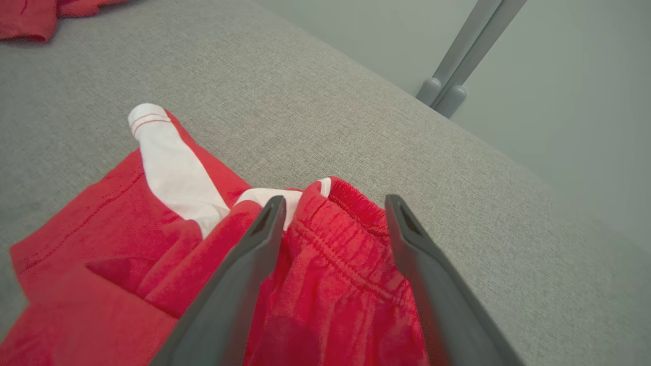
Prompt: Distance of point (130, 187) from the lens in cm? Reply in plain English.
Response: Somewhere near 16.4cm.

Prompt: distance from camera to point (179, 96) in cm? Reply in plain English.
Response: It's roughly 21.2cm from the lens.

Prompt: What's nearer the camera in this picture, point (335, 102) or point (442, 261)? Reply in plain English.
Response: Should be point (442, 261).

